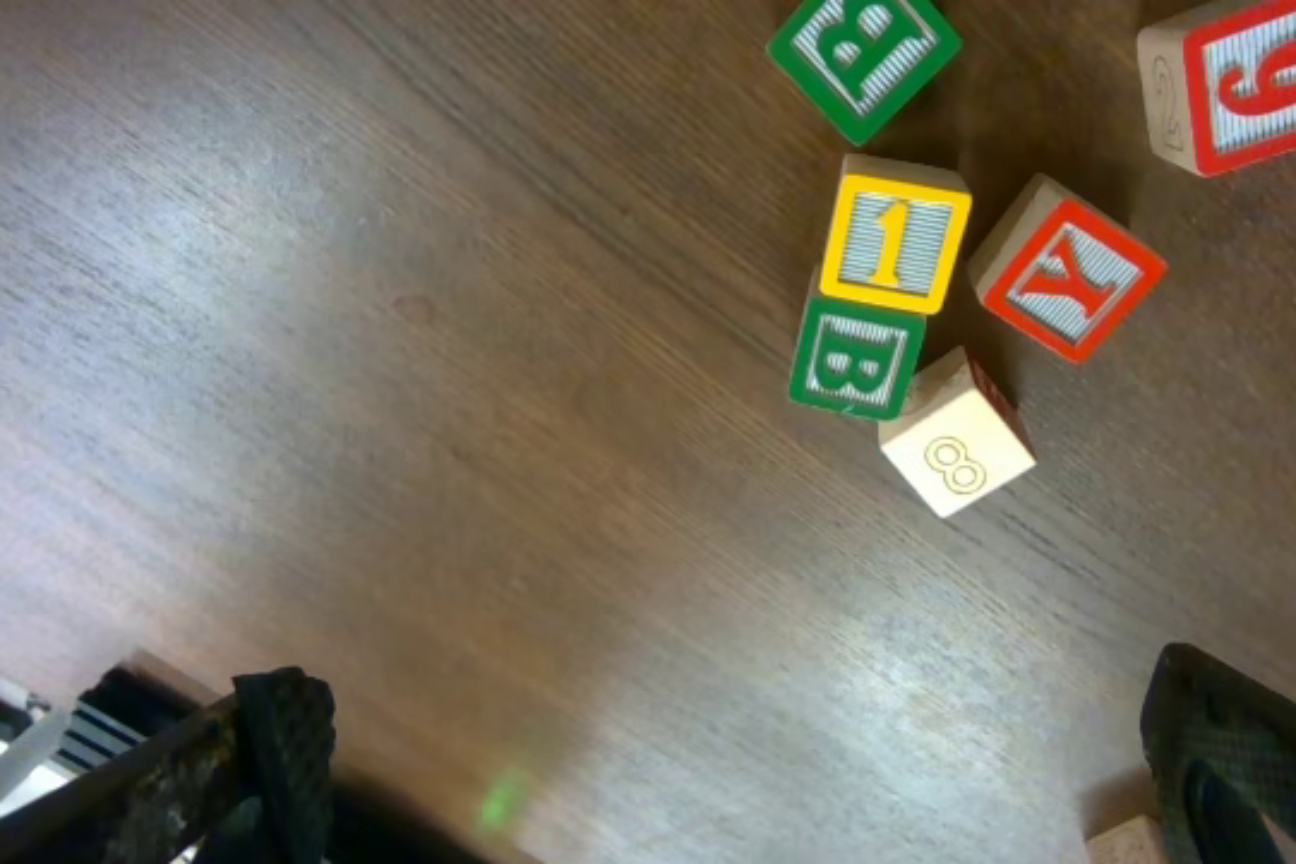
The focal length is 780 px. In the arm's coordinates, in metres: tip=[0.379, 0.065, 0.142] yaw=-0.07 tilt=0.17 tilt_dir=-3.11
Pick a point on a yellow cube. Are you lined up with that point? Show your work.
Yellow cube: at (901, 202)
Going straight down, the gripper lands at: (790, 351)
Gap right in the image ≈ 0.024 m
Gap up in the image ≈ 0.039 m
Image right, in the arm's axes = (cos(yaw), sin(yaw)) = (cos(-0.07), sin(-0.07)) = (0.998, -0.070)
Image up, in the arm's axes = (-sin(yaw), cos(yaw)) = (0.070, 0.998)
Move = gap right · image right + gap up · image up = 0.024 · (0.998, -0.070) + 0.039 · (0.070, 0.998) = (0.027, 0.037) m
New position = tip + move = (0.379, 0.065) + (0.027, 0.037) = (0.406, 0.102) m
Distance to move = √(0.027² + 0.037²) = 0.046 m
Lined up (within 0.02 m)? 0.046 ≥ 0.02, so no
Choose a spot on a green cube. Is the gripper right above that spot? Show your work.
Green cube: at (860, 339)
Going straight down, the gripper lands at: (790, 351)
Gap right in the image ≈ 0.018 m
Gap up in the image ≈ 0.004 m
Image right, in the arm's axes = (cos(yaw), sin(yaw)) = (cos(-0.07), sin(-0.07)) = (0.998, -0.070)
Image up, in the arm's axes = (-sin(yaw), cos(yaw)) = (0.070, 0.998)
Move = gap right · image right + gap up · image up = 0.018 · (0.998, -0.070) + 0.004 · (0.070, 0.998) = (0.018, 0.003) m
New position = tip + move = (0.379, 0.065) + (0.018, 0.003) = (0.397, 0.068) m
Distance to move = √(0.018² + 0.003²) = 0.018 m
Lined up (within 0.02 m)? 0.018 < 0.02, so yes
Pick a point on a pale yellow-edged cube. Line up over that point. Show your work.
Pale yellow-edged cube: at (956, 445)
Going straight down, the gripper lands at: (790, 351)
Gap right in the image ≈ 0.046 m
Gap up in the image ≈ -0.023 m
Image right, in the arm's axes = (cos(yaw), sin(yaw)) = (cos(-0.07), sin(-0.07)) = (0.998, -0.070)
Image up, in the arm's axes = (-sin(yaw), cos(yaw)) = (0.070, 0.998)
Move = gap right · image right + gap up · image up = 0.046 · (0.998, -0.070) + (-0.023) · (0.070, 0.998) = (0.044, -0.026) m
New position = tip + move = (0.379, 0.065) + (0.044, -0.026) = (0.423, 0.039) m
Distance to move = √(0.044² + (-0.026)²) = 0.051 m
Lined up before the move (within 0.02 m)? 0.051 ≥ 0.02, so no
